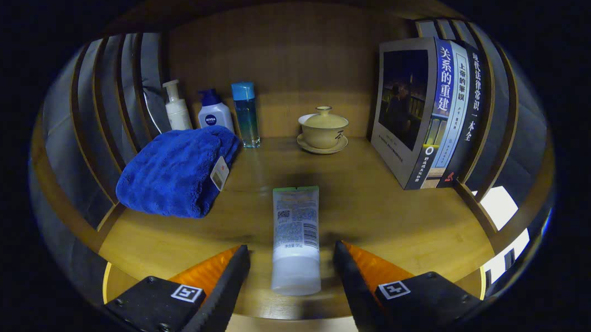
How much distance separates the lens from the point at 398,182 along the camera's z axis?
23.5 cm

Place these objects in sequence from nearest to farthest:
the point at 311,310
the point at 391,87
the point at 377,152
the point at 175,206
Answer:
the point at 311,310 → the point at 175,206 → the point at 391,87 → the point at 377,152

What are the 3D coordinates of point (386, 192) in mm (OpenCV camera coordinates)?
(124, 39, 222)

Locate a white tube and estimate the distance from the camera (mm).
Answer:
(295,239), 136 mm

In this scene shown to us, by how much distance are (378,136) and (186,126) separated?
1.299 feet

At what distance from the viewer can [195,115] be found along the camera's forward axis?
1.191 ft

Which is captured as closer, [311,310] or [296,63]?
[311,310]

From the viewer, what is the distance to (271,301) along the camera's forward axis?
0.109m

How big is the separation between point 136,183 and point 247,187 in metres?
0.170

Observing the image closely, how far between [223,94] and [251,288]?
38.3 centimetres

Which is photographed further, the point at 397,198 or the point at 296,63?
the point at 296,63

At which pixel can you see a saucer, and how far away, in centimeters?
[323,150], 30.1 centimeters

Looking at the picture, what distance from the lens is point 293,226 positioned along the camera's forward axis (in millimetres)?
148

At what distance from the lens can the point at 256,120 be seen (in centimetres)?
33.5

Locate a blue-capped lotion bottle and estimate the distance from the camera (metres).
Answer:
[215, 112], 0.313 metres

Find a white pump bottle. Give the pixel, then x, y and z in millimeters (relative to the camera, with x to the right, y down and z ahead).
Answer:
(176, 106), at (-253, -152, 308)

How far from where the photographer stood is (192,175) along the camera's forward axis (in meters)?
0.194

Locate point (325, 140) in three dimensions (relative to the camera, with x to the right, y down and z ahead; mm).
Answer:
(48, -48, 289)

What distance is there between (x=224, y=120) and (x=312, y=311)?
0.363 m

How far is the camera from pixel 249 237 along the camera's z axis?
172 mm

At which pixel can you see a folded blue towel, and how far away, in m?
[176, 172], 0.196 m

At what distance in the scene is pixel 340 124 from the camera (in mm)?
283

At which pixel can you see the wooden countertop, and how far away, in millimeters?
[403, 219], 177 millimeters
